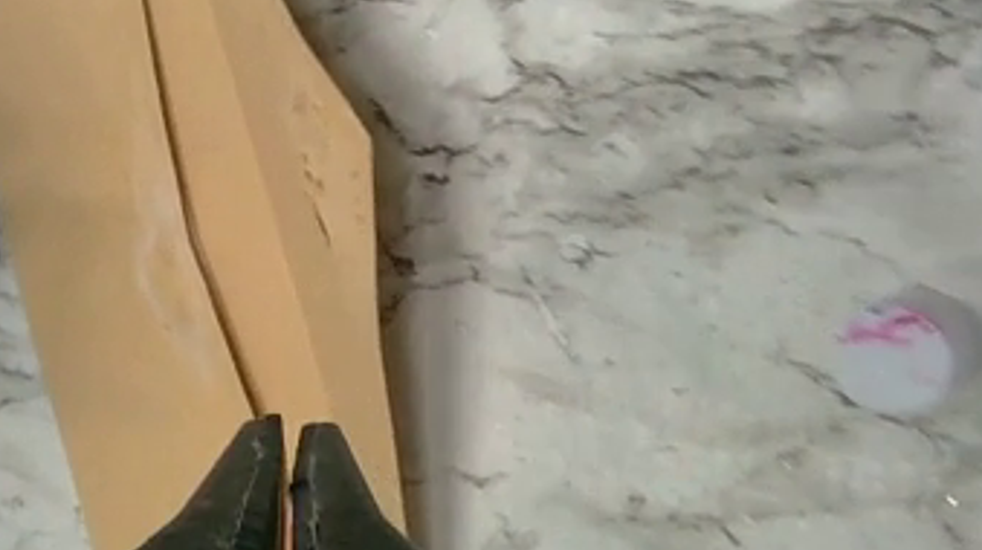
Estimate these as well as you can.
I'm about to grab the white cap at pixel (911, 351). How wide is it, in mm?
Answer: 19 mm
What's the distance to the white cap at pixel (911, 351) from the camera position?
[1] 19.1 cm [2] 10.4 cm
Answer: 1
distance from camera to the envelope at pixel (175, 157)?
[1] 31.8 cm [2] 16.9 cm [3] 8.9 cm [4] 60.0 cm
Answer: 1
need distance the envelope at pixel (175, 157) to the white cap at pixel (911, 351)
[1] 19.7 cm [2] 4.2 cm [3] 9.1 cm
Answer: 1
